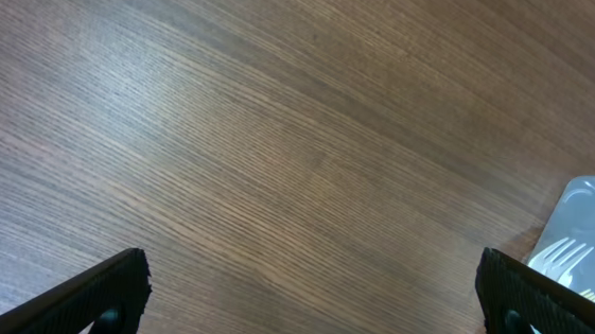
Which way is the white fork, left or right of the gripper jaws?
It's right for the white fork.
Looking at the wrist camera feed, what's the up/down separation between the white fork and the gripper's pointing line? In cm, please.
Jog 14.9 cm down.
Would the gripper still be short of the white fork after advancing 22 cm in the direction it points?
No
